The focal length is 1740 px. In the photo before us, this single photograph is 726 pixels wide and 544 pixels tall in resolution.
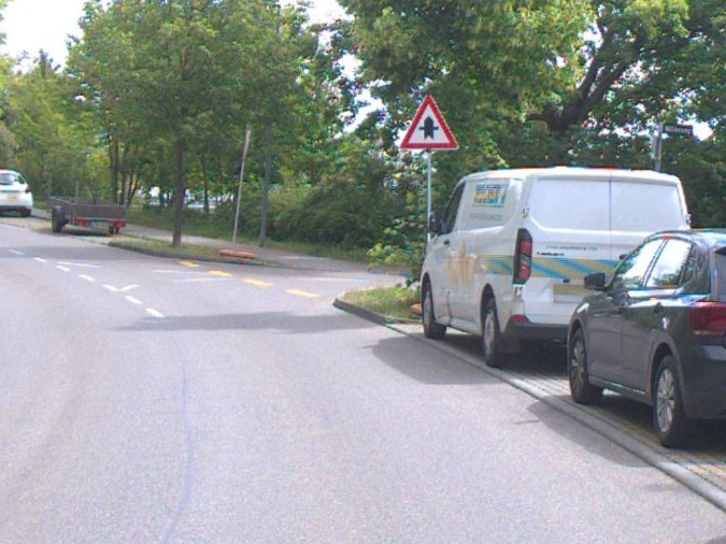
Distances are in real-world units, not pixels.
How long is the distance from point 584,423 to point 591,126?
33.1 metres

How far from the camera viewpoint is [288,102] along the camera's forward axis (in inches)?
1722

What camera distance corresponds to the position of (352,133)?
51.5m

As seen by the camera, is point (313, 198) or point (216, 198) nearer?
point (313, 198)

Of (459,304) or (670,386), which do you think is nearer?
(670,386)

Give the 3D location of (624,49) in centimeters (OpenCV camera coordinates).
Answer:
(634, -512, 4174)

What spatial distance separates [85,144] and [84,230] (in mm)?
11767

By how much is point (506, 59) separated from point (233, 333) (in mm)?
6837

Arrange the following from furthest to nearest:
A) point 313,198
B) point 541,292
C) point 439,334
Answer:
point 313,198, point 439,334, point 541,292

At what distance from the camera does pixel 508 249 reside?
675 inches

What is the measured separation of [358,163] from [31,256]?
27.1 feet

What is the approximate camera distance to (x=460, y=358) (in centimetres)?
1872

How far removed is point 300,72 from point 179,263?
6.49 meters

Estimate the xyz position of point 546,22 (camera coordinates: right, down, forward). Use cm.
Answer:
(263, -341, 2470)

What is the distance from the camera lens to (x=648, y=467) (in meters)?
11.1

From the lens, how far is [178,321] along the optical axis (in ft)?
78.9

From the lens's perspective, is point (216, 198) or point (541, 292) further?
point (216, 198)

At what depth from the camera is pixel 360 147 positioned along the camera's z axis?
51176mm

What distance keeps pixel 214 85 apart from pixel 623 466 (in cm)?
3246

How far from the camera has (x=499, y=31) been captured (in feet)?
79.3

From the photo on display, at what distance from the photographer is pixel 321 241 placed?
4617 centimetres

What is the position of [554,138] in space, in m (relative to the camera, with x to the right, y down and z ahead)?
(4.84, -3.22, 43.58)

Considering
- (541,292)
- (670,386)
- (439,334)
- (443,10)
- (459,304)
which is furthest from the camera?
(443,10)
